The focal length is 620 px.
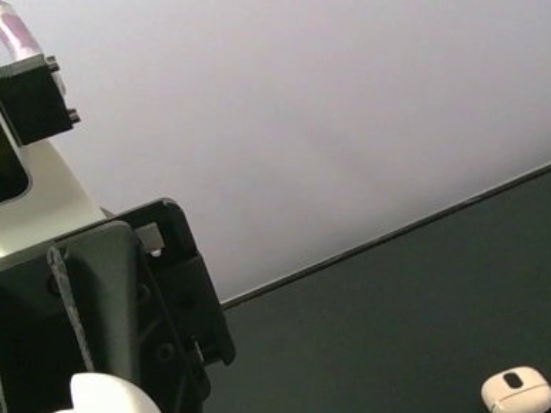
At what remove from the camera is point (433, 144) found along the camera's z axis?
2.609 ft

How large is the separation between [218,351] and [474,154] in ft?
2.232

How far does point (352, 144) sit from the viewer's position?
760 mm

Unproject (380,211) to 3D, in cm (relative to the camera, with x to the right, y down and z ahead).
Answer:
(14.1, 0.7, 81.8)

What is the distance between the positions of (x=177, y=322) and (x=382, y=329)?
445 mm

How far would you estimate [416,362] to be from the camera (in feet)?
1.887

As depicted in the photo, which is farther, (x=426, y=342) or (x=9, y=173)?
(x=426, y=342)

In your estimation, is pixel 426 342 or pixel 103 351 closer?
pixel 103 351

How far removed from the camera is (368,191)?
79.8 centimetres

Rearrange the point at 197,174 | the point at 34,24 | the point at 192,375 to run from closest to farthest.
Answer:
1. the point at 192,375
2. the point at 34,24
3. the point at 197,174

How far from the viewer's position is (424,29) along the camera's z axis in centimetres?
72.1

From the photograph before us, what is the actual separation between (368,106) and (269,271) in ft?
0.803

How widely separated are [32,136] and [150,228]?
4.6cm

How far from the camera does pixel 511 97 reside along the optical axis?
80.1 cm

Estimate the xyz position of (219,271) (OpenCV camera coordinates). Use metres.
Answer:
(-0.070, 0.083, 0.782)

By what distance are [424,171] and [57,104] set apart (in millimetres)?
680

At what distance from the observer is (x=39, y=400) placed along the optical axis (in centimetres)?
17.7

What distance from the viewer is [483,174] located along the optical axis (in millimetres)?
843

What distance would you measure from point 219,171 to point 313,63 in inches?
6.40

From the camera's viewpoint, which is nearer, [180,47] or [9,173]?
[9,173]

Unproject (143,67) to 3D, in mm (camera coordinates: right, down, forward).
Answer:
(-135, -141, 643)

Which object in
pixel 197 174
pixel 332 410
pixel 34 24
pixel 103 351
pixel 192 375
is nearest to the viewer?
pixel 103 351

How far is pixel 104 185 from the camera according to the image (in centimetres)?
68.6
